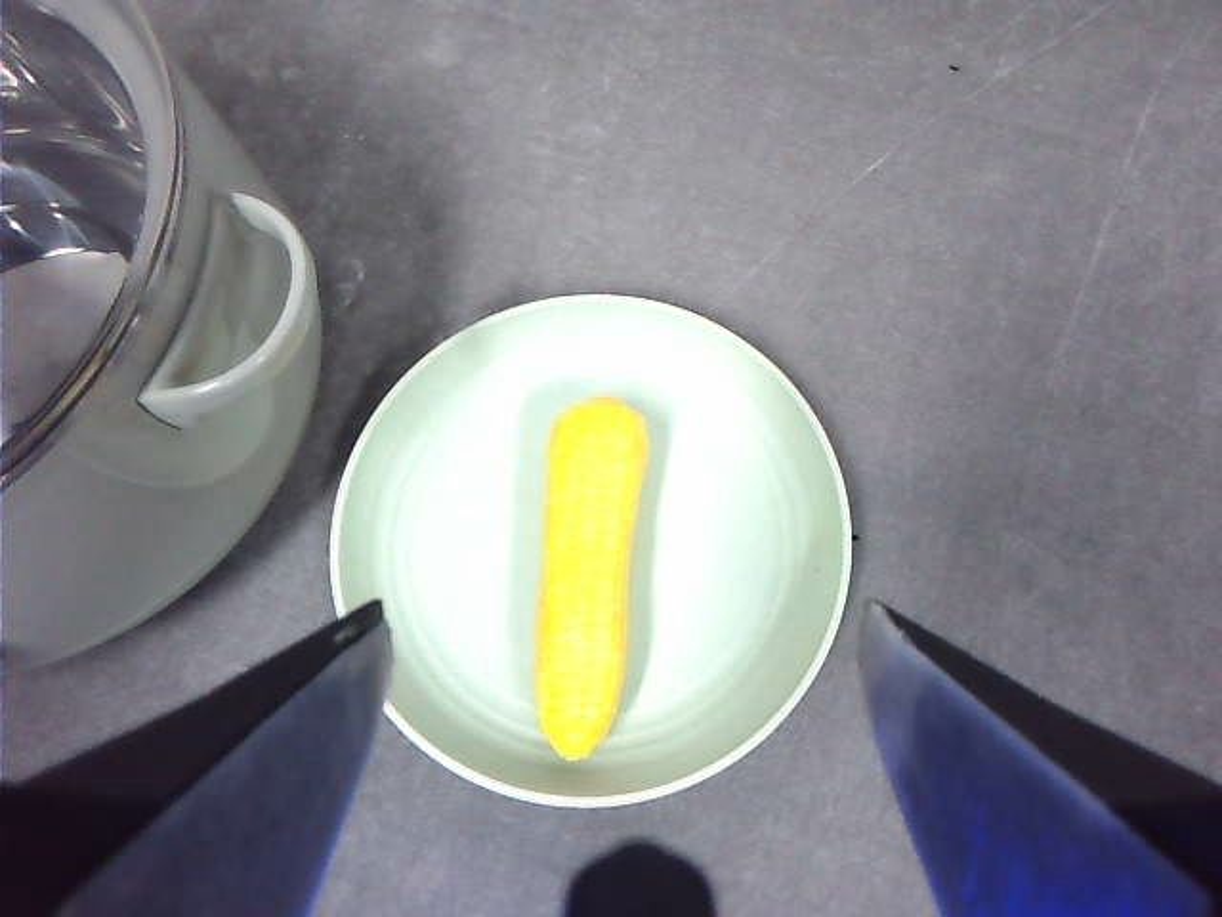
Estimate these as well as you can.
How long do you think the corn at pixel x=589, y=575 is (meters)? Round it. Answer in JSON.
Answer: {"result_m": 0.13}
I'm about to grab the corn at pixel x=589, y=575. How wide is it (meters)? Round it. Answer in JSON.
Answer: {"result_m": 0.03}
Give me the range from the camera to the plate at pixel x=764, y=476. (Unit: meters) Round it. Answer in JSON.
Answer: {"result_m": 0.36}
The corn at pixel x=589, y=575 — depth (meters)? Round it. Answer in JSON.
Answer: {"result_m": 0.31}
